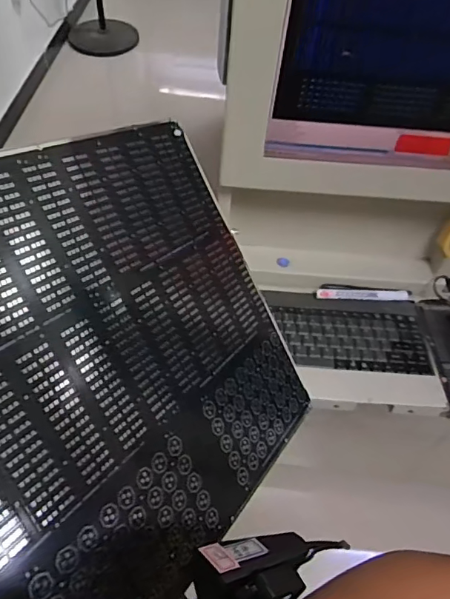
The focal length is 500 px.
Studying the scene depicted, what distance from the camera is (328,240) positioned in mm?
997

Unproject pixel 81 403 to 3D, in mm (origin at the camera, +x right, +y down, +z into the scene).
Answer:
(-89, 64, 301)

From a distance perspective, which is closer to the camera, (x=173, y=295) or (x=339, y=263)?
(x=173, y=295)

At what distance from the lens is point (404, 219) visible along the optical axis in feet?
2.599

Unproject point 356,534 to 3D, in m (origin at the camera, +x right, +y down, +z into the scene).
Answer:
(0.392, 0.705, 1.479)

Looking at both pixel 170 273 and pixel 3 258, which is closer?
pixel 3 258

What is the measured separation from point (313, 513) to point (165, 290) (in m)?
1.313

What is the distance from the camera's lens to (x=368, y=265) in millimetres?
933

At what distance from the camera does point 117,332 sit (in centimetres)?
33.6

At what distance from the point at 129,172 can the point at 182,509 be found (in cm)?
25.1

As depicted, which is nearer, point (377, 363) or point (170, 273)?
point (170, 273)

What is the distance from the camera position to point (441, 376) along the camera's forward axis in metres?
0.677

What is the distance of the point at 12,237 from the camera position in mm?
295

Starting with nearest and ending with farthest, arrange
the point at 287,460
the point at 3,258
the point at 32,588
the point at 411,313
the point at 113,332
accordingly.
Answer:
the point at 32,588, the point at 3,258, the point at 113,332, the point at 411,313, the point at 287,460

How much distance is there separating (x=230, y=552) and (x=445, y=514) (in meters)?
1.321

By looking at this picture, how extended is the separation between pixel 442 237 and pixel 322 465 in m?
0.861

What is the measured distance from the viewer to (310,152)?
1.882 ft

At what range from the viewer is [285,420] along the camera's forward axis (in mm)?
458

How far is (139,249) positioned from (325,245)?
69.7 cm

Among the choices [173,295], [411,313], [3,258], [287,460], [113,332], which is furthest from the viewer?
[287,460]

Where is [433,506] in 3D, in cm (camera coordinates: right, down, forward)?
(57.0, 56.7, 136.1)

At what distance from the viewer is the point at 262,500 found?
1497 mm

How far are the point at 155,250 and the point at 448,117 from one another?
13.00 inches
